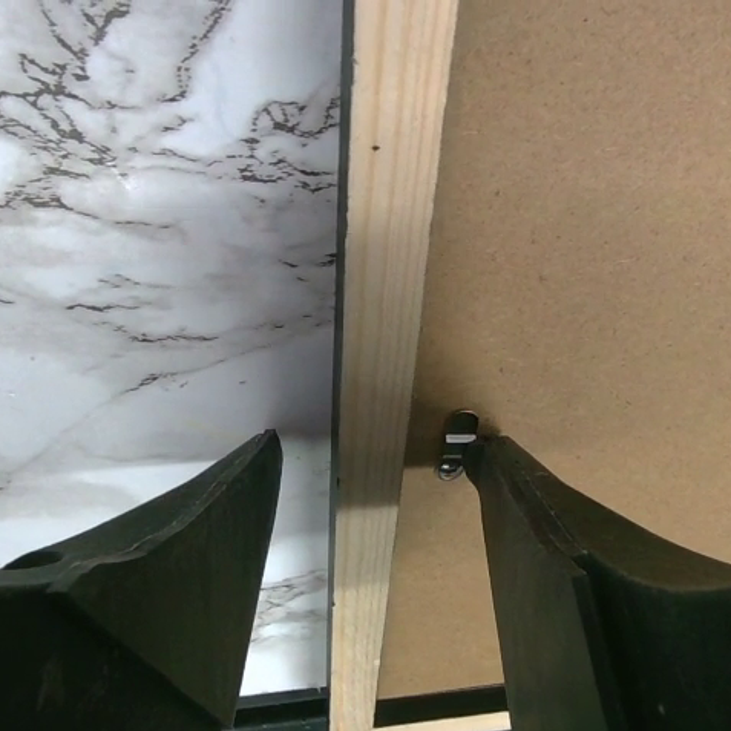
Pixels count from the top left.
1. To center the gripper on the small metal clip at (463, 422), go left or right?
right
